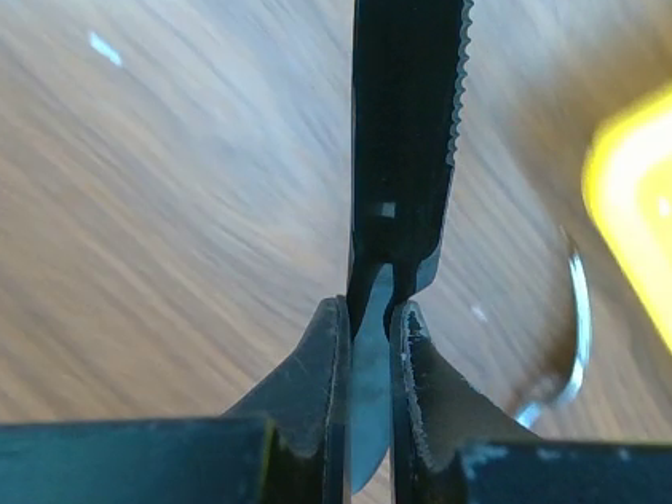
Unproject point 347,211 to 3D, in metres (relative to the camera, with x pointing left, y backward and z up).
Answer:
(-0.004, -0.232, 0.015)

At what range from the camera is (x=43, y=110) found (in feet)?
0.764

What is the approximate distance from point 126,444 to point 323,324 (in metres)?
0.092

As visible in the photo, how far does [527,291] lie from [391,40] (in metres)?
0.155

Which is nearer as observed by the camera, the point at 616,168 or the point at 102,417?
the point at 616,168

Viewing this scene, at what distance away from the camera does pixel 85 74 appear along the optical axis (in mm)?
226

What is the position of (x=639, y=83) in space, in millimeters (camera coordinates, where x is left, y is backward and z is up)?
(-102, -202, 56)

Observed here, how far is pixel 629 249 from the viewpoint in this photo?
160mm

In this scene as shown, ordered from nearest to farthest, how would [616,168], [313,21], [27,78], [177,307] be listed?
[616,168] < [313,21] < [27,78] < [177,307]

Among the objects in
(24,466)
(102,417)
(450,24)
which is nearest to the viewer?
(24,466)

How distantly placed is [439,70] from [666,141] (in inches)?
3.13

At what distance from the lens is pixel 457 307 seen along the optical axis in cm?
24.0

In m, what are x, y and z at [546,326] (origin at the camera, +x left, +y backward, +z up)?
(-0.081, -0.237, -0.029)

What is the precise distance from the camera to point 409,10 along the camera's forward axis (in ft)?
0.321

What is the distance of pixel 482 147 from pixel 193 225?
4.37 inches

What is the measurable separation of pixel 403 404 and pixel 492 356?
0.554 ft

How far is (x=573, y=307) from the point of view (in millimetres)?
233

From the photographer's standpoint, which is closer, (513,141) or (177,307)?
(513,141)

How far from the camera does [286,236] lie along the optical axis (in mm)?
238

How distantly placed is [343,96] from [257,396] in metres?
0.148

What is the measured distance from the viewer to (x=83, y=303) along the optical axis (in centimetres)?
26.0

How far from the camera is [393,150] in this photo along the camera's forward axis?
11.2cm

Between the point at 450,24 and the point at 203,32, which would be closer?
the point at 450,24
